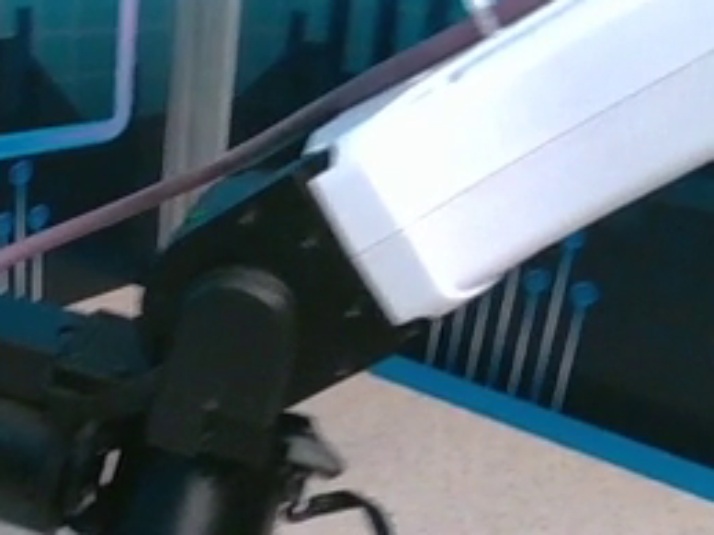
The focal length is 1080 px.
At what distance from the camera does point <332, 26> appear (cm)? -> 89.1 cm
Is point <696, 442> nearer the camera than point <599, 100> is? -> No
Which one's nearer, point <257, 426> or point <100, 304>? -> Point <257, 426>
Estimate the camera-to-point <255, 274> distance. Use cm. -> 28.4 cm
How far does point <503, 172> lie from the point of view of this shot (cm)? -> 28.4 cm
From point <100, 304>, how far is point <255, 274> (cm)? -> 65.7 cm
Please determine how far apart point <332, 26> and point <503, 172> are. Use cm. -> 63.3 cm
